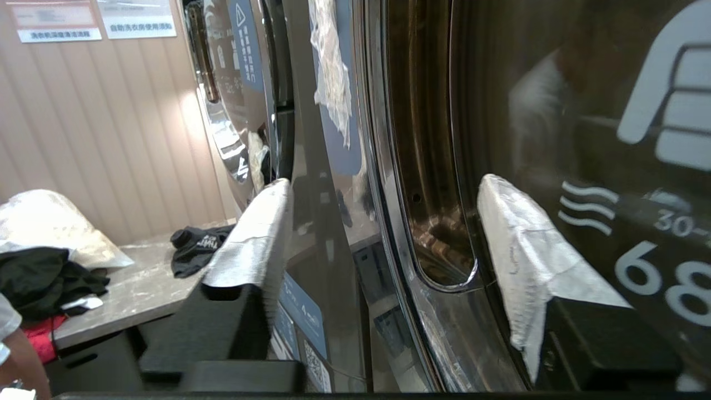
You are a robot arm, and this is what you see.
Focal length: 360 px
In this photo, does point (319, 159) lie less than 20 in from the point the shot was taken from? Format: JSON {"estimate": true}
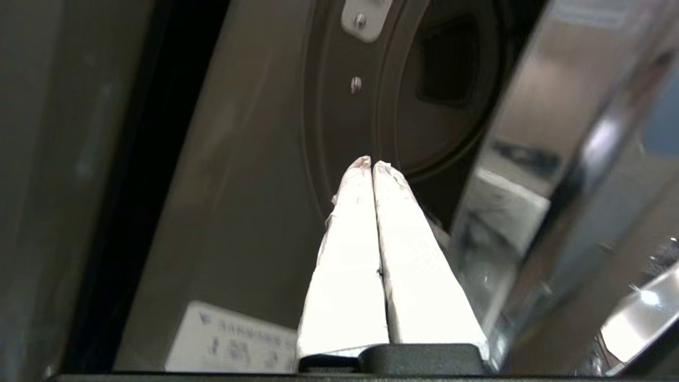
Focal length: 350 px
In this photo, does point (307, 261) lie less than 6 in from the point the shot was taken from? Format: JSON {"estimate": false}
